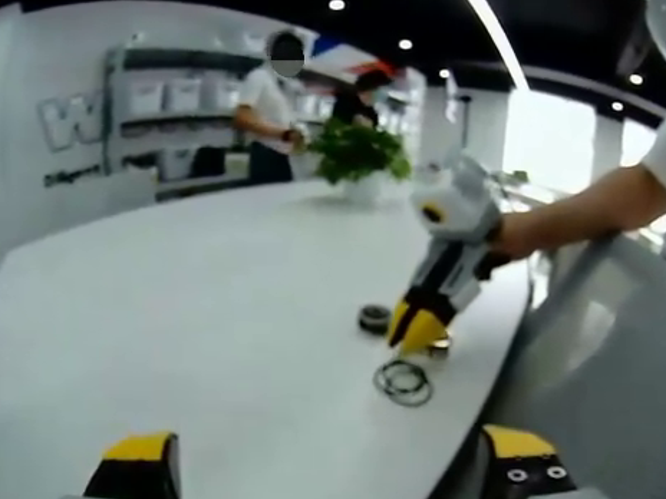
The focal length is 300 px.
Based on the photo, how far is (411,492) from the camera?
15.5 cm

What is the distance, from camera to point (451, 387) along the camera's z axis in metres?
0.26

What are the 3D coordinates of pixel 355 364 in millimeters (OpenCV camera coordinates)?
(23, 114, 287)

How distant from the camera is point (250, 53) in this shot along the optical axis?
2.08 m

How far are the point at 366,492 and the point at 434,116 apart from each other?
5.62 m

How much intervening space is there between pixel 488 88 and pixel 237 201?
5292 millimetres

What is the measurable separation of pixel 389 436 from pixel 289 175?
1.52 metres

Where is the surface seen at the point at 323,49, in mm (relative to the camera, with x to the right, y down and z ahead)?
(-89, -2524, 3231)

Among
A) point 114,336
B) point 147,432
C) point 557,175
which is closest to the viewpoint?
point 147,432

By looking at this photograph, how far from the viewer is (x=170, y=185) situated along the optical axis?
199.0 centimetres

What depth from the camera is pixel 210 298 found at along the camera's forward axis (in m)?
0.39

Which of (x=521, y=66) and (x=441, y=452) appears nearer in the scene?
(x=441, y=452)

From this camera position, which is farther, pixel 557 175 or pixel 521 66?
pixel 557 175

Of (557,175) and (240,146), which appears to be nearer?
(240,146)

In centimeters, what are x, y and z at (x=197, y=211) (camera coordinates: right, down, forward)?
(-43.0, -13.2, 90.7)

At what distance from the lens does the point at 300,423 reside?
0.698 ft

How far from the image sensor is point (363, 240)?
669 millimetres

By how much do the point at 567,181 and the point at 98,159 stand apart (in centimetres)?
599.0

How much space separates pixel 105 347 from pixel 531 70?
17.578 feet

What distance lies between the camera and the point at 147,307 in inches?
14.00

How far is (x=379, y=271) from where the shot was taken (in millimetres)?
513

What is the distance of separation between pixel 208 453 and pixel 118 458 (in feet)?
0.46

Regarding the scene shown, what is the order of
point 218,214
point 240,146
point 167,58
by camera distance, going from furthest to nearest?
point 240,146 → point 167,58 → point 218,214
